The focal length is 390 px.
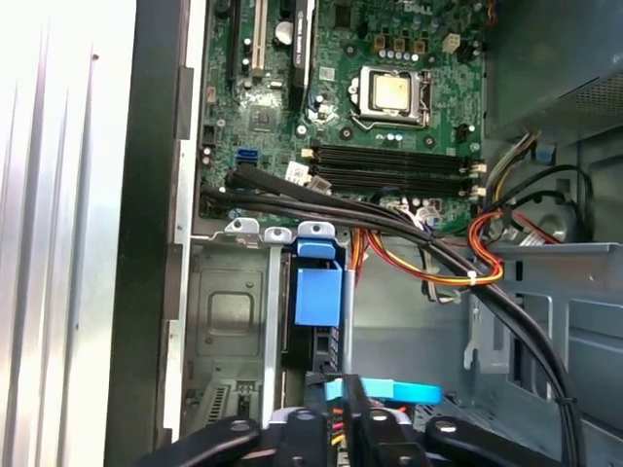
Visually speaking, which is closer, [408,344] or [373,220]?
[373,220]

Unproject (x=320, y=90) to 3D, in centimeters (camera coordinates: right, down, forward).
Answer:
(0.8, -12.7, 33.0)

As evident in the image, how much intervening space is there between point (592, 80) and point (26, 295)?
437 millimetres

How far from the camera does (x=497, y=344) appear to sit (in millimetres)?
295

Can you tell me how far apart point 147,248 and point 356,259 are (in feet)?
0.50

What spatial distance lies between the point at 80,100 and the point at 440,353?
38.3 centimetres

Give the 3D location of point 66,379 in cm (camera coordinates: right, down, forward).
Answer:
(-19.7, 11.4, 30.6)

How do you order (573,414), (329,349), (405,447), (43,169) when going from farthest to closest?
(43,169)
(573,414)
(329,349)
(405,447)

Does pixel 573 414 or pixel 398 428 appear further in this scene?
pixel 573 414

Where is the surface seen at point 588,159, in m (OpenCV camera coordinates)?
(0.262, -0.075, 0.360)

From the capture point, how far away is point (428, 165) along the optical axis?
0.33 m

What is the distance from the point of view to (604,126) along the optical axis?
1.045 feet

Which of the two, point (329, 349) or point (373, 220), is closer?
point (329, 349)

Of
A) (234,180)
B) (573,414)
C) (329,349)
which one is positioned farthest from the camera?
(234,180)

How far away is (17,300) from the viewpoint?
0.30 meters

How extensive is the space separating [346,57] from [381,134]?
0.07 m

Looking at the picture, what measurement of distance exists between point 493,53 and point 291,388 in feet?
1.12

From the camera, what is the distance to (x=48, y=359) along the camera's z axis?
0.30 m

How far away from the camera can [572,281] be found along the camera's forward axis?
239 millimetres

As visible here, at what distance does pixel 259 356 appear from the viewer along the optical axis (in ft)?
1.07

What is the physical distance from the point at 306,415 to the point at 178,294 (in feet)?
0.27

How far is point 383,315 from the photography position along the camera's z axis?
0.34 m

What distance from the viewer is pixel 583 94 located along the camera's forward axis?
0.26m
